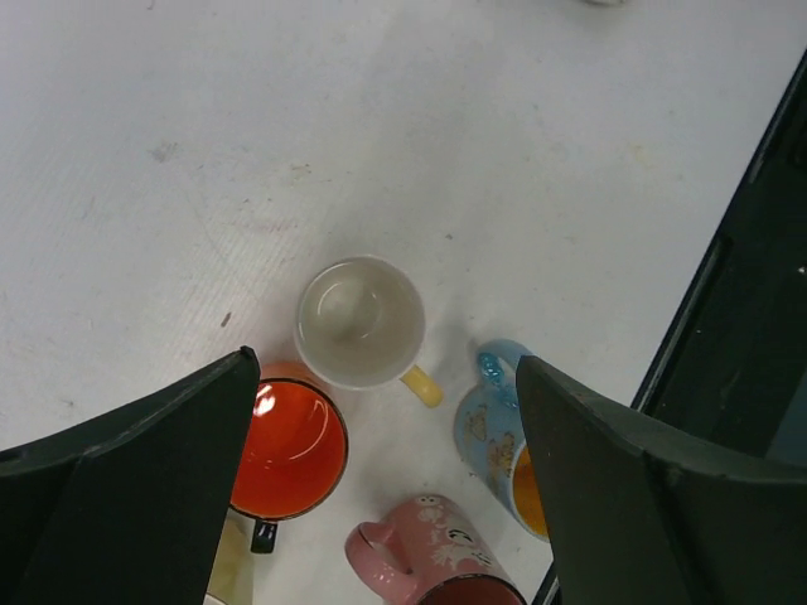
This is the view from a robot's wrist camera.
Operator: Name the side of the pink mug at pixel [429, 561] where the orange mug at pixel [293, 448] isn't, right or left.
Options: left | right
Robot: right
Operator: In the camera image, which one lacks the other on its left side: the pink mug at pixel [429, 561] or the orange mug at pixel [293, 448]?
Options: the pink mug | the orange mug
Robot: the orange mug
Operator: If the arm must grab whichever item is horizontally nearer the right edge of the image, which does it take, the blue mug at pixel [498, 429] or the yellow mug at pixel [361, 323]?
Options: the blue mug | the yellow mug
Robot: the blue mug
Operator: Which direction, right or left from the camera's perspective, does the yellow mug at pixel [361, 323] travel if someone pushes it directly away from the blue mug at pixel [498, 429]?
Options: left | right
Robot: left
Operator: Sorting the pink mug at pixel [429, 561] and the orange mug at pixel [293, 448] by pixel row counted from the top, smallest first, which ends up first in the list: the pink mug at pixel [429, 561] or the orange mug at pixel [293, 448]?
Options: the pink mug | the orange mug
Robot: the orange mug
